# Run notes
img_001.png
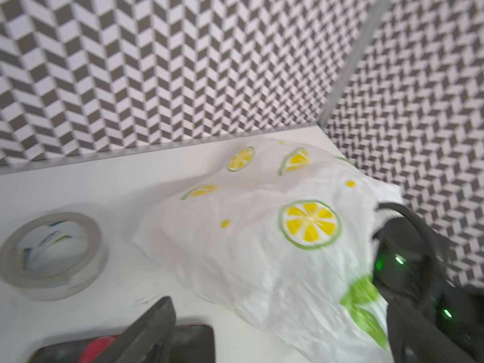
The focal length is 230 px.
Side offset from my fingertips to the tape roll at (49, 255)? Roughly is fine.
The side offset from the fingertips to the tape roll at (49, 255) works out to 0.33 m left.
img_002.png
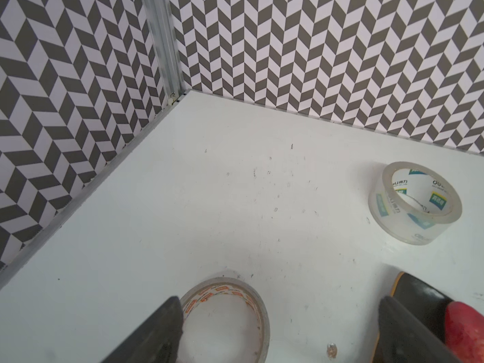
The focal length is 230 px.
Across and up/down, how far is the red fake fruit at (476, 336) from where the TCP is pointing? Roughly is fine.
The end effector points straight at the red fake fruit at (476, 336) after shifting 0.18 m right and 0.12 m down.
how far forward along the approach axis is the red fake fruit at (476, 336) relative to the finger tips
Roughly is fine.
The forward offset of the red fake fruit at (476, 336) from the gripper's fingertips along the tool axis is 0.06 m.
